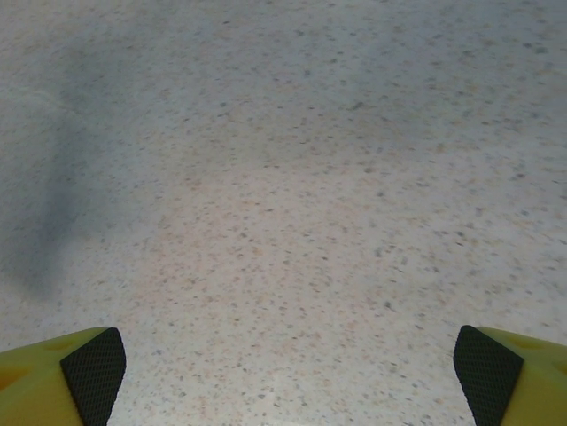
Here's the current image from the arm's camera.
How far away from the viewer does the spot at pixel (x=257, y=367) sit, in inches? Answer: 9.6 in
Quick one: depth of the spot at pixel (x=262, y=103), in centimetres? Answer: 26.0 cm
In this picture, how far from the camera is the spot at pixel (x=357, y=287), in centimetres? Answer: 21.9 cm
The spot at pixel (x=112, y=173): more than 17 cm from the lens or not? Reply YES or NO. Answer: YES
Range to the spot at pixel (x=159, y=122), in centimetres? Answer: 30.3 cm
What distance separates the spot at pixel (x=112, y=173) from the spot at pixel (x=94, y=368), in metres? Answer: 0.282 m
